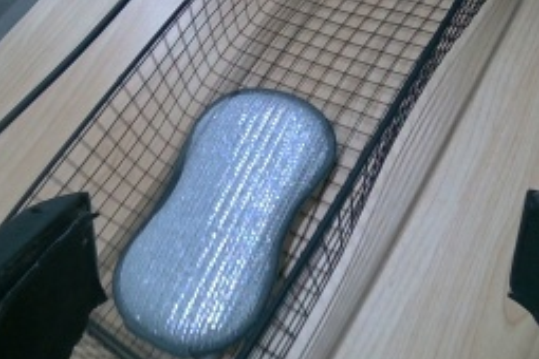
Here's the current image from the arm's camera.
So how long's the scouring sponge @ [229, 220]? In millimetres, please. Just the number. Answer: 170
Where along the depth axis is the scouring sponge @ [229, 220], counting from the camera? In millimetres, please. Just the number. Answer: 267
